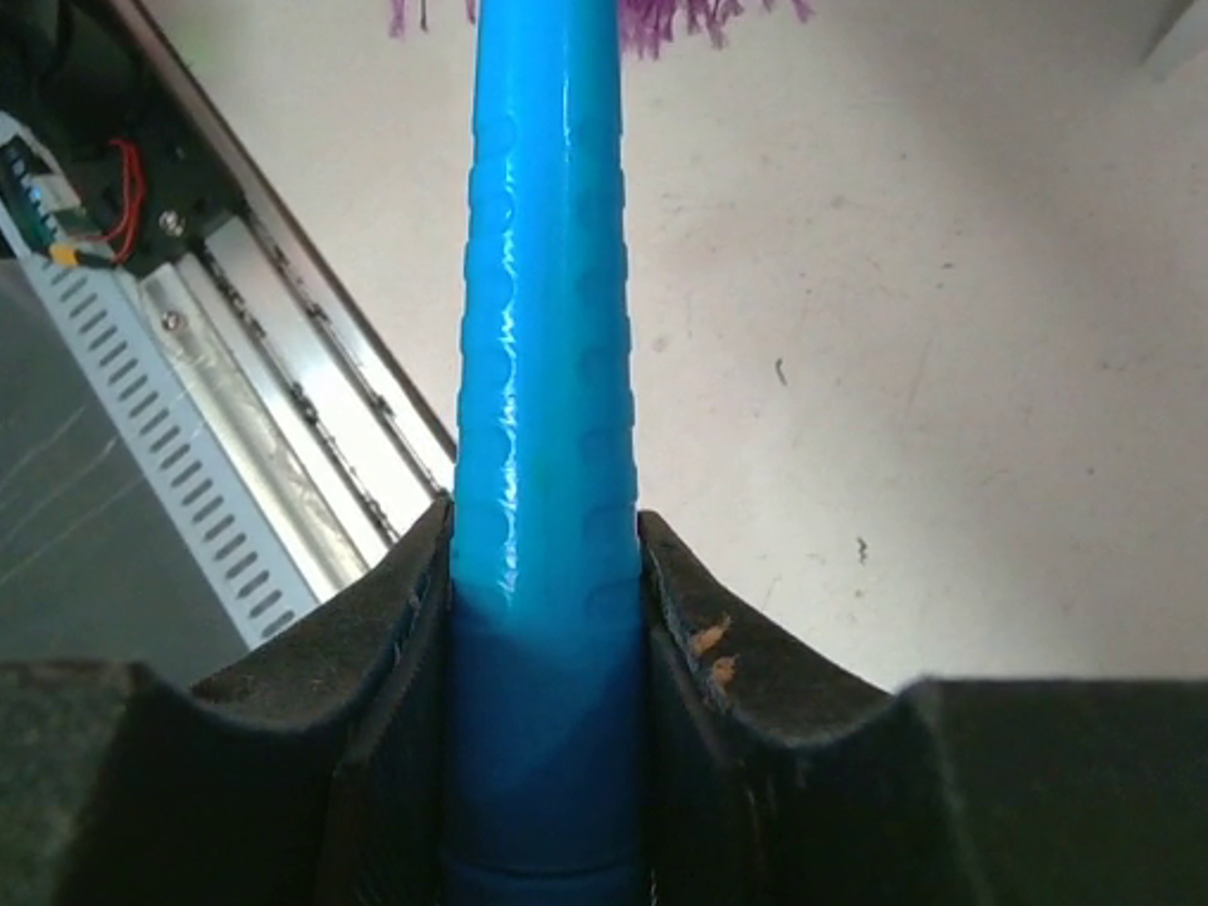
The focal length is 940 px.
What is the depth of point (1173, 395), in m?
0.38
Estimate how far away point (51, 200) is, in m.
0.47
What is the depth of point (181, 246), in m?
0.47
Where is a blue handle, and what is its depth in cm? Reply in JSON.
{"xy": [545, 686], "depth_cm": 10.0}
